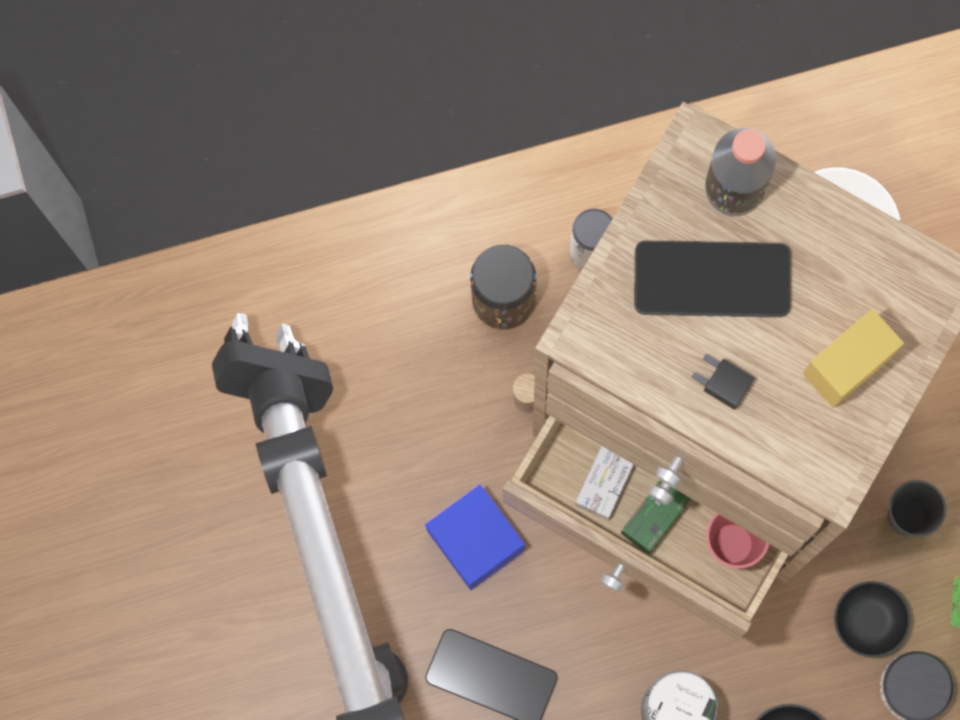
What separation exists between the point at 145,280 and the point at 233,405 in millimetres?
195

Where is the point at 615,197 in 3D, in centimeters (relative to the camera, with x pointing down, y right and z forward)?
(-20.4, 17.0, 325.0)

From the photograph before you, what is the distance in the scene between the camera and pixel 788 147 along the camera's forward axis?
10.689ft

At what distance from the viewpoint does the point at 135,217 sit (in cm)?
415.0

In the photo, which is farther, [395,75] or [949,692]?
[395,75]

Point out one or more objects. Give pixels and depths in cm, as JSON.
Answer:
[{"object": "bottle", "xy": [740, 171], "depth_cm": 249.5}, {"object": "cup", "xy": [916, 509], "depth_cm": 317.1}]

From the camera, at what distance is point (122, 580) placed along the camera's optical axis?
3175 millimetres

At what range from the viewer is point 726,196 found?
255.8 centimetres

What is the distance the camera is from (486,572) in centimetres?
309.1

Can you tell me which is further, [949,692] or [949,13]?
[949,13]

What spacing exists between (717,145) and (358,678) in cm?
67.4

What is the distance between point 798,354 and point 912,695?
67.4 cm

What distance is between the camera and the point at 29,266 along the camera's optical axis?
3838 millimetres

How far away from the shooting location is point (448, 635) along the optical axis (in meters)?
3.15

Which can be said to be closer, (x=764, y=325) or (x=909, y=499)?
(x=764, y=325)

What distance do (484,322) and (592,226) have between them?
203 millimetres

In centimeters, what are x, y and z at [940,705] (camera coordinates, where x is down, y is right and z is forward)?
(41.4, 55.2, 309.8)

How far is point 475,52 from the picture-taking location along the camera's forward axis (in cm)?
418.9
